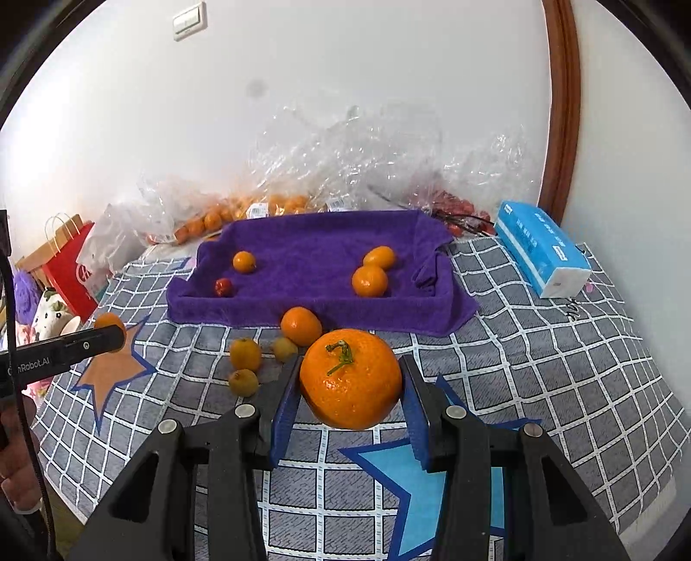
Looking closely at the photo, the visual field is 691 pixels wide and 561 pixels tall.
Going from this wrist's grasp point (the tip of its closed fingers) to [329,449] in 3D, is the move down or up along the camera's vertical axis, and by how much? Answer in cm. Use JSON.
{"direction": "down", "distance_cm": 8.8}

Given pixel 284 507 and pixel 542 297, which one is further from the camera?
pixel 542 297

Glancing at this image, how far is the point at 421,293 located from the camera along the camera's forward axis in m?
0.306

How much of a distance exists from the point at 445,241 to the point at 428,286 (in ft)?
0.273

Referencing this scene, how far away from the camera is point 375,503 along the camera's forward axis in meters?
0.149

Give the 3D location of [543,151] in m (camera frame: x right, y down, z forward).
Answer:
(0.448, -0.331, 0.429)

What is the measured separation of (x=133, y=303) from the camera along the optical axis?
1.147 ft

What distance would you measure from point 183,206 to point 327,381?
1.559 feet

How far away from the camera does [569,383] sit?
0.189 m

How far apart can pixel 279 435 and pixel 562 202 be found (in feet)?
2.270

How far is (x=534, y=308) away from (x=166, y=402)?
0.432 meters

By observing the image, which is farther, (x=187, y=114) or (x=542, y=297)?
(x=187, y=114)

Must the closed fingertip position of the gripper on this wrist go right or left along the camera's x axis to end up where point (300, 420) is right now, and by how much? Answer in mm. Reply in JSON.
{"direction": "left", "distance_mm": 45}

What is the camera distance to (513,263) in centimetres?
31.9

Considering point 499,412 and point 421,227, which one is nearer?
point 499,412

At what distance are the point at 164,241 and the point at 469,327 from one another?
575 millimetres

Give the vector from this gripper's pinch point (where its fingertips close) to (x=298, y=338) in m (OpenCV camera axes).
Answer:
(-0.051, 0.006, 0.122)

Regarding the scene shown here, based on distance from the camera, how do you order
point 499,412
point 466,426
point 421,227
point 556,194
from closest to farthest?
1. point 466,426
2. point 499,412
3. point 421,227
4. point 556,194

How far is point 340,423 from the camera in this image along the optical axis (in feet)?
0.311

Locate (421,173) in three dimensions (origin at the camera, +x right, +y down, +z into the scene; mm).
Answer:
(108, -183, 365)

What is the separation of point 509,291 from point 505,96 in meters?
0.437

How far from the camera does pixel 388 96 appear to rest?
0.409 m

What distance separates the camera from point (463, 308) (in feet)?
0.904

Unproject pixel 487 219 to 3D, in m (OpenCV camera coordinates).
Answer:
(0.245, -0.133, 0.421)

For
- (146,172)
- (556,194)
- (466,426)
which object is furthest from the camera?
(146,172)

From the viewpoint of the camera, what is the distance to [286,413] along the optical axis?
8.3 centimetres

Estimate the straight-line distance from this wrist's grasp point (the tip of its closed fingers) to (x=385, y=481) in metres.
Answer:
0.109
